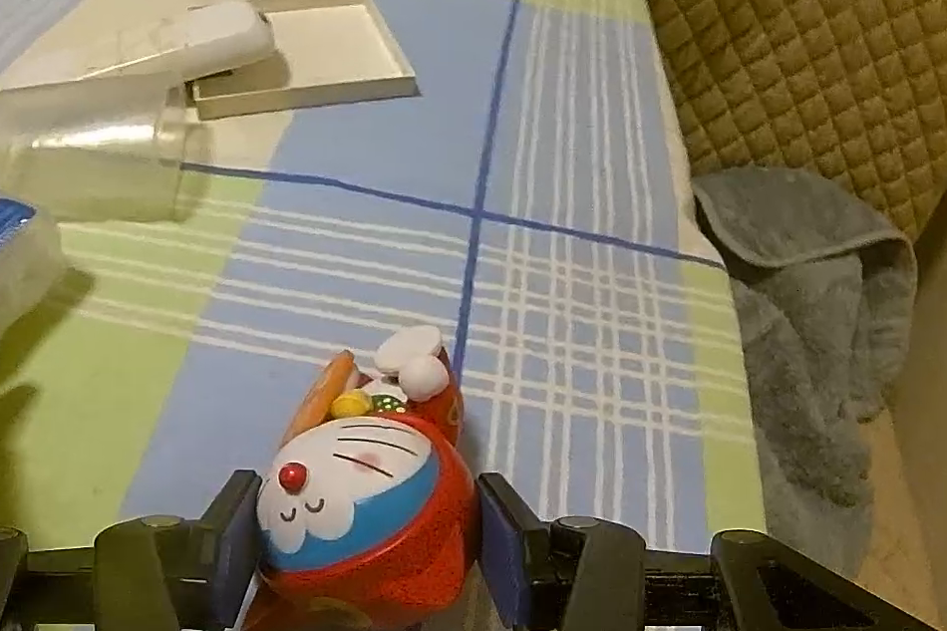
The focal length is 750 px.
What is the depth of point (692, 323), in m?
0.23
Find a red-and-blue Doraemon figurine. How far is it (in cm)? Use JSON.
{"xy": [367, 495], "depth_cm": 11.6}
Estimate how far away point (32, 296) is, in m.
0.20
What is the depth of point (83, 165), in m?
0.24
